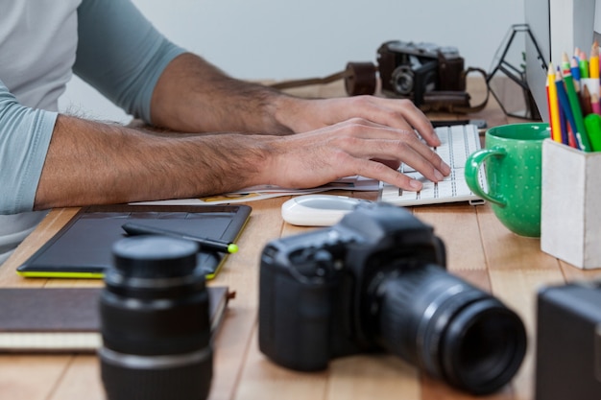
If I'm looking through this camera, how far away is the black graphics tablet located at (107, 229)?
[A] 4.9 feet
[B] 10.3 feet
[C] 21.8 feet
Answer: A
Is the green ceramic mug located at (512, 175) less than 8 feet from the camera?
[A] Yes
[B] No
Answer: A
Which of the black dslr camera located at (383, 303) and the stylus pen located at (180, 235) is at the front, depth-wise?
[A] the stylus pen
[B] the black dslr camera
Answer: B
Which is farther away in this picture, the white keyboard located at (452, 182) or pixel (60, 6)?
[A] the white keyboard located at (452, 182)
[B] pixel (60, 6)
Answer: B
